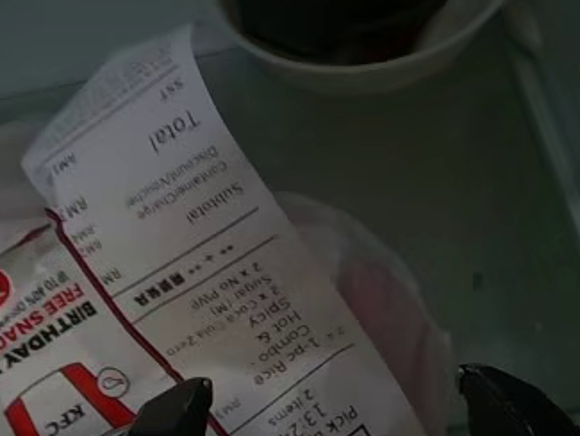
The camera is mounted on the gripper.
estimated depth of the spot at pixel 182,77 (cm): 16.1
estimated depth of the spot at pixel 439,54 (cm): 34.0
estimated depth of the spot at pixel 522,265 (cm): 31.0
